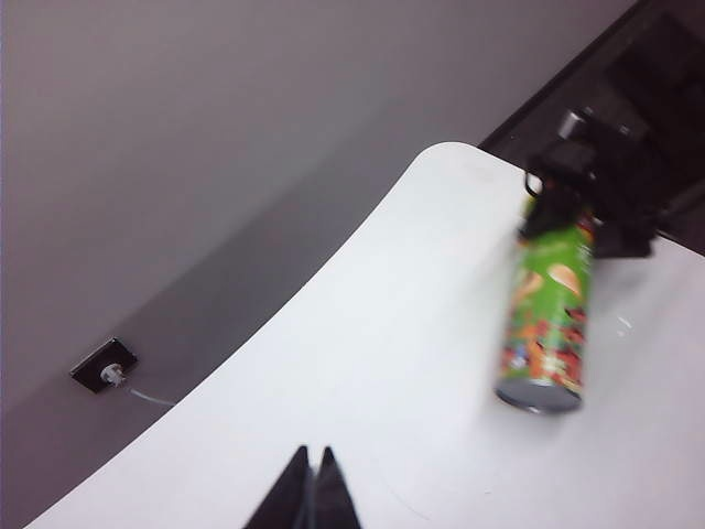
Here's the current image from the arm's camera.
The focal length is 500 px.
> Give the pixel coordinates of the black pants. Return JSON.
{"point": null}
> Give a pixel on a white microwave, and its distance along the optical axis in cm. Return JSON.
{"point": null, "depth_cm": null}
